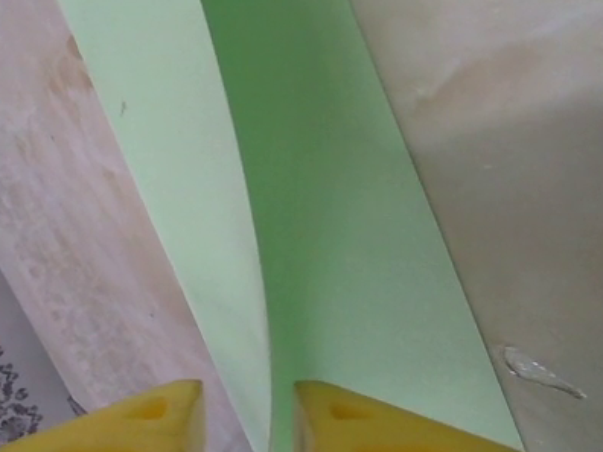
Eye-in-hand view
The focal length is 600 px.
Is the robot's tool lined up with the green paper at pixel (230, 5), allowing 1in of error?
No.
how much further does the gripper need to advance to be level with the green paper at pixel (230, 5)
Approximately 37mm.
